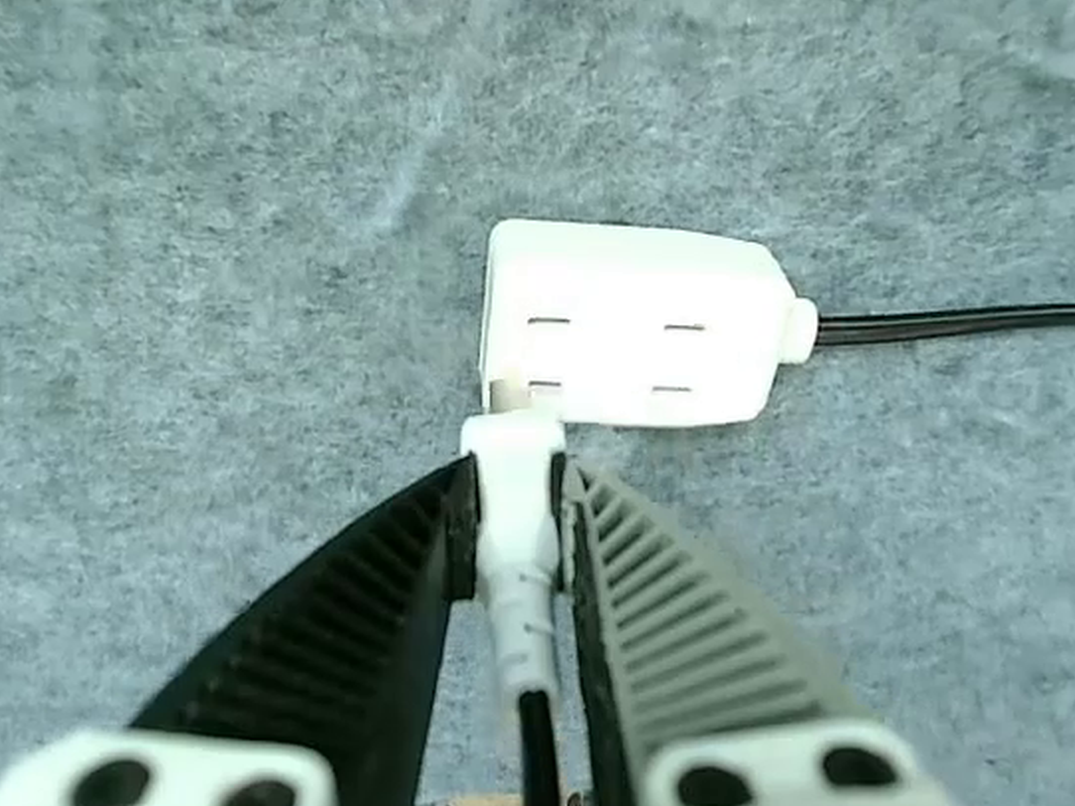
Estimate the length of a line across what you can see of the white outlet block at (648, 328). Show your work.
True span ≈ 3.3 cm
Opposite edges: (642, 426), (656, 230)
Span in the image = √((656 − 642)² + (426 − 230)²) = 196 px
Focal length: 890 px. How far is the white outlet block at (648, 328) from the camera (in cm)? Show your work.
Depth = focal length × true span ÷ span in the image = 890 × 3.3 ÷ 196 = 15.0 cm
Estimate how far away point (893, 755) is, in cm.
7.6
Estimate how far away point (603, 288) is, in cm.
14.1
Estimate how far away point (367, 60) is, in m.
0.14
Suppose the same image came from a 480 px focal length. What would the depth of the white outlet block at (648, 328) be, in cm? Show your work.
Depth = focal length × true span ÷ span in the image = 480 × 3.3 ÷ 196 = 8.1 cm
